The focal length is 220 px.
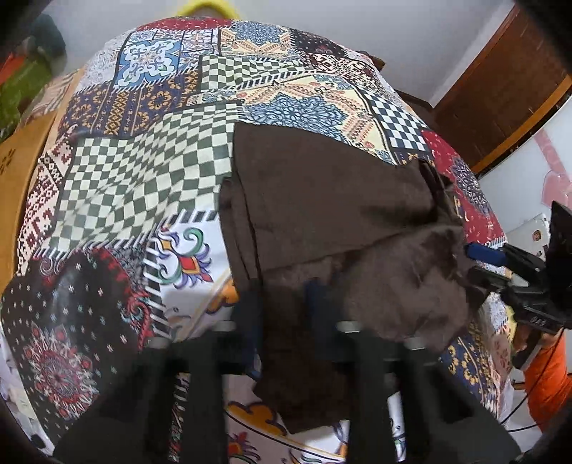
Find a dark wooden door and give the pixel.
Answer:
(501, 93)

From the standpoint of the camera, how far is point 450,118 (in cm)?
147.6

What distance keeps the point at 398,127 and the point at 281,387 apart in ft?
1.08

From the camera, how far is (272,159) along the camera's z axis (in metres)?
0.18

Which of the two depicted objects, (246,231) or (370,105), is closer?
(246,231)

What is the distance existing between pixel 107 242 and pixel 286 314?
168 millimetres

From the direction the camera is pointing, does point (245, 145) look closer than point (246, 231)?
No

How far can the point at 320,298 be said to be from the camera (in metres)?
0.10

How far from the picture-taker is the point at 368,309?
0.411 feet

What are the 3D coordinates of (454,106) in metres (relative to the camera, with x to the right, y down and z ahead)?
(1.601, -1.177, 1.380)

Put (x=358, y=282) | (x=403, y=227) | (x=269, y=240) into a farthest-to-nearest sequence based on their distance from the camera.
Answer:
(x=403, y=227)
(x=269, y=240)
(x=358, y=282)

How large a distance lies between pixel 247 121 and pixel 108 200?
179mm

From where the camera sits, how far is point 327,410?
0.09 meters

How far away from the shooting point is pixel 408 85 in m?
1.46

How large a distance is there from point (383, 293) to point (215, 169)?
0.17m

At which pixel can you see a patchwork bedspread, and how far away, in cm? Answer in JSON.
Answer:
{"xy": [150, 167], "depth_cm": 20.0}

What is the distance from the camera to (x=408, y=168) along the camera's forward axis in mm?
202

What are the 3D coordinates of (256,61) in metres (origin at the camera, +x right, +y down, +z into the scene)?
(-0.057, -0.316, 0.319)

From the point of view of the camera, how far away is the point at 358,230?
0.540ft
